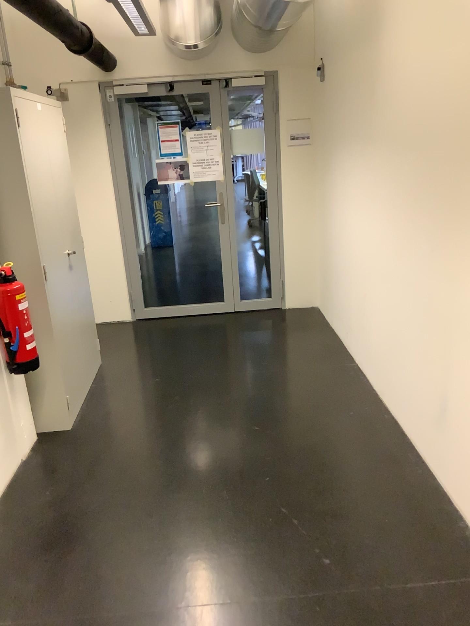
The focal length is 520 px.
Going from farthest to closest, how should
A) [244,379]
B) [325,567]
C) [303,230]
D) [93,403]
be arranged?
[303,230], [244,379], [93,403], [325,567]

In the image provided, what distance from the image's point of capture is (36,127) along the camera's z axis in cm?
291

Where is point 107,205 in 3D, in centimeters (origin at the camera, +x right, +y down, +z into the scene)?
(-113, -90, 467)

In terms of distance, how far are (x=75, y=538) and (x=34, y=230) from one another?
5.07ft

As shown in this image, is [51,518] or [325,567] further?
[51,518]

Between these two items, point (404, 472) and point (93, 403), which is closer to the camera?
point (404, 472)

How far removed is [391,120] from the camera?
264cm

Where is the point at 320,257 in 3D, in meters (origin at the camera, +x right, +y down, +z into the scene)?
(0.81, -0.46, 4.84)

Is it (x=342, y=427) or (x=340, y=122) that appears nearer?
(x=342, y=427)

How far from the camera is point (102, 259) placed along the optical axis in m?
4.84

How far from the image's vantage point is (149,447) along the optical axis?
2.86 metres

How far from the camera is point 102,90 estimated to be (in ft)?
14.4

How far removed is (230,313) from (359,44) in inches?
104

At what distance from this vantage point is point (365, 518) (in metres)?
2.22

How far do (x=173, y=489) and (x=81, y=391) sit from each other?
4.12 feet

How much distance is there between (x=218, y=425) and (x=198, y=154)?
8.46 ft

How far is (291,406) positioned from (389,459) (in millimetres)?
764

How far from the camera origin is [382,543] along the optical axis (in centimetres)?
208

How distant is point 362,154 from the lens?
321cm

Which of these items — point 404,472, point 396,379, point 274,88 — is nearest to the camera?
point 404,472

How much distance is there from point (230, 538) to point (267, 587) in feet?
0.93

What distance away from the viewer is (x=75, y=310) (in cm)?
335

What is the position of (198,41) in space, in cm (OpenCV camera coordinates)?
(-24, -177, 349)
